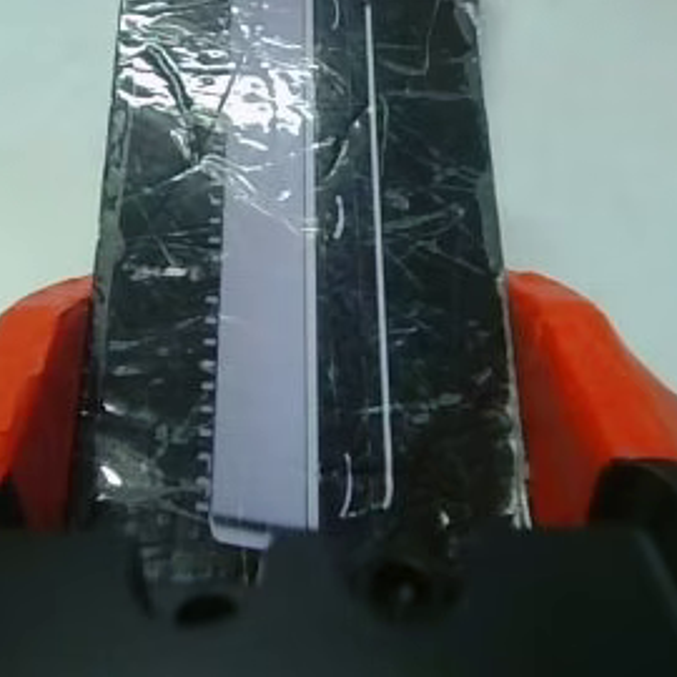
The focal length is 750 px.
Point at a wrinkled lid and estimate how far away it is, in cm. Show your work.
Location: (302, 214)
Opposite edges: (98, 251), (495, 219)
Apparent span = sqrt((495 - 98)**2 + (251 - 219)**2) = 398 px
True span ~ 6.1 cm
Distance from the camera = focal length * true span / apparent span = 750 * 6.1 / 398 = 11.5 cm
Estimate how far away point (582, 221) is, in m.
0.206
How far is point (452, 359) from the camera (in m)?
0.108
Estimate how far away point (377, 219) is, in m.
0.115
